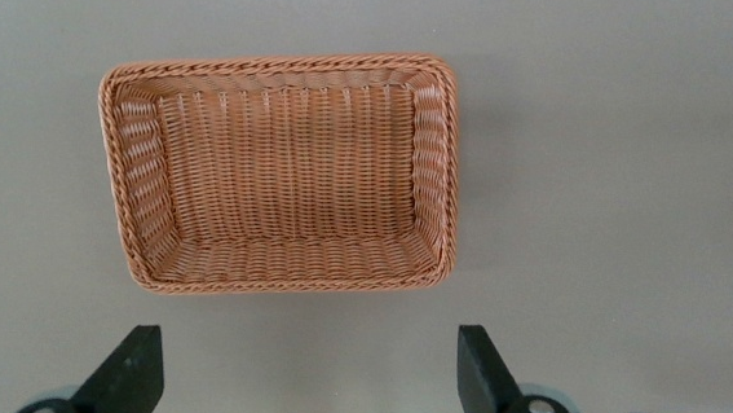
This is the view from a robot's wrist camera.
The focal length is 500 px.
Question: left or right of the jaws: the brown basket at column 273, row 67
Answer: left

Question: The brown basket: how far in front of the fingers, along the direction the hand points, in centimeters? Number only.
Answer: 31.3

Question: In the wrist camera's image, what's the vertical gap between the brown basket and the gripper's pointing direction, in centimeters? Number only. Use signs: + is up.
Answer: +10.8

